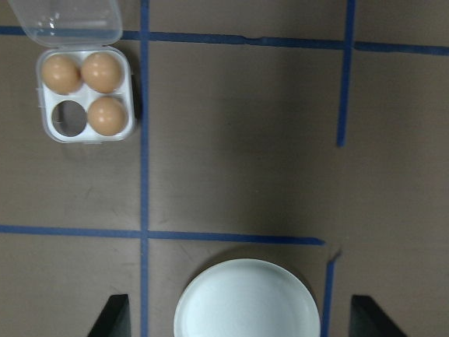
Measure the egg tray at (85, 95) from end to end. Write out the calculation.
Actual span ≈ 10.1 cm
Edges: (82, 50), (88, 143)
Span in pixels = √((88 - 82)² + (143 - 50)²) = 93 px
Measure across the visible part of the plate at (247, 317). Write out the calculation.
Actual span ≈ 18.1 cm
Edges: (174, 315), (318, 315)
Span in pixels = 318 - 174 = 144 px
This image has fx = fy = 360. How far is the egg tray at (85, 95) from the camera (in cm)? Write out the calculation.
Depth = focal length · actual span / span in pixels = 360 · 10.1 / 93 = 39.1 cm
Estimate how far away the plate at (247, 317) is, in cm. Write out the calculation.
Depth = focal length · actual span / span in pixels = 360 · 18.1 / 144 = 45.3 cm
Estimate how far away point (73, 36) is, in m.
0.418
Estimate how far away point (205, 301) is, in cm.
46.3
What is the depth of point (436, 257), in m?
0.457
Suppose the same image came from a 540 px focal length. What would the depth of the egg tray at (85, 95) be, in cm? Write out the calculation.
Depth = focal length · actual span / span in pixels = 540 · 10.1 / 93 = 58.6 cm
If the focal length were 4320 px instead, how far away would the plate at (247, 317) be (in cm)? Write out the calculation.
Depth = focal length · actual span / span in pixels = 4320 · 18.1 / 144 = 543.0 cm
